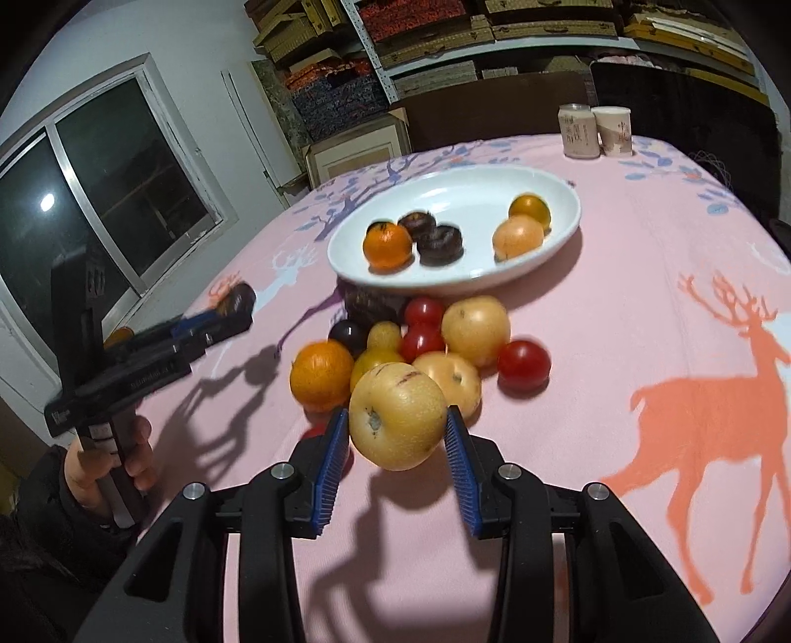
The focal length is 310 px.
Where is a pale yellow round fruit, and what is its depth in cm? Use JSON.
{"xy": [398, 415], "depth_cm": 11.1}
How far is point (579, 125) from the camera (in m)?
0.32
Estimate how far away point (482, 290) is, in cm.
22.7
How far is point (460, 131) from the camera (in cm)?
110.4
